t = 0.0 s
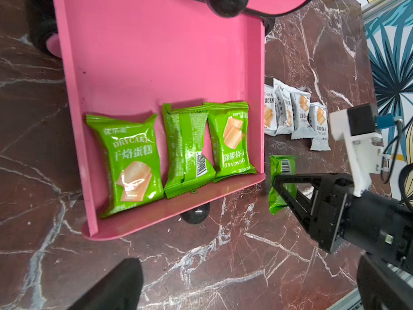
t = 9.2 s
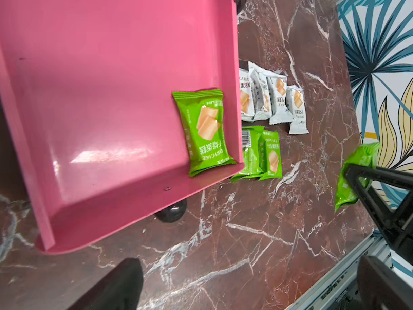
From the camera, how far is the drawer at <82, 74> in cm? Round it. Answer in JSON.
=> {"result_cm": 18}
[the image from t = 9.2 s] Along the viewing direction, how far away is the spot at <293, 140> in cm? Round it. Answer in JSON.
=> {"result_cm": 41}
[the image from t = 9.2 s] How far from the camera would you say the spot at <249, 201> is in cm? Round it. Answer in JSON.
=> {"result_cm": 33}
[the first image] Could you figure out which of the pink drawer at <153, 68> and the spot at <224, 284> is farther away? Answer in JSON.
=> {"result": "spot at <224, 284>"}
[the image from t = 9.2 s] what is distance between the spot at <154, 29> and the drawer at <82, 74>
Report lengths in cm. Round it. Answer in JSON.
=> {"result_cm": 7}
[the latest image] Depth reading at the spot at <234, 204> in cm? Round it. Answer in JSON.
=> {"result_cm": 31}
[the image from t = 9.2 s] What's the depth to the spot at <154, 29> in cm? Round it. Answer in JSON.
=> {"result_cm": 20}
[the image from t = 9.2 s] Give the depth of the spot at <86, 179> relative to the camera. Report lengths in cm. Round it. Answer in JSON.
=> {"result_cm": 20}
